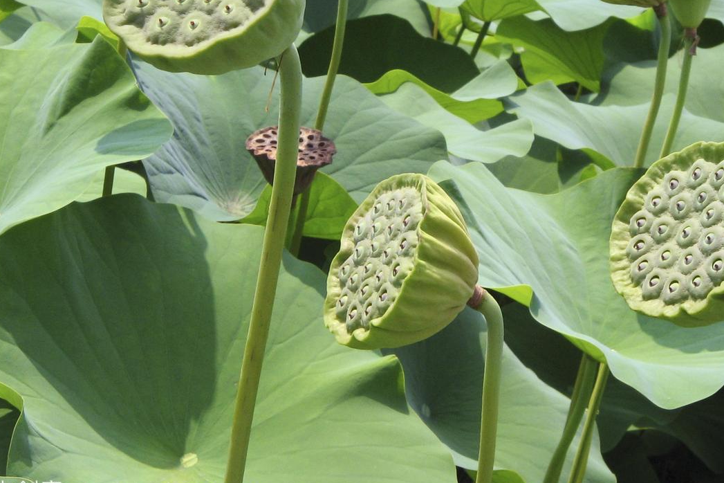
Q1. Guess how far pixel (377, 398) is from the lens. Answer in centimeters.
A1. Roughly 94.2 centimeters

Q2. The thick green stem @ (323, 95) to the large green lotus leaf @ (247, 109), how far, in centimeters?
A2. Roughly 11.7 centimeters

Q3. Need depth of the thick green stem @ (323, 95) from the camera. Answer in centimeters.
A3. Roughly 116.0 centimeters

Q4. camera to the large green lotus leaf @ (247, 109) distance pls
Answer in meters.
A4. Roughly 1.250 meters

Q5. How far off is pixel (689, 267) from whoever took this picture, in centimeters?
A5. Roughly 67.5 centimeters

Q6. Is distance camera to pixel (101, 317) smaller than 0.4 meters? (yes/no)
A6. No

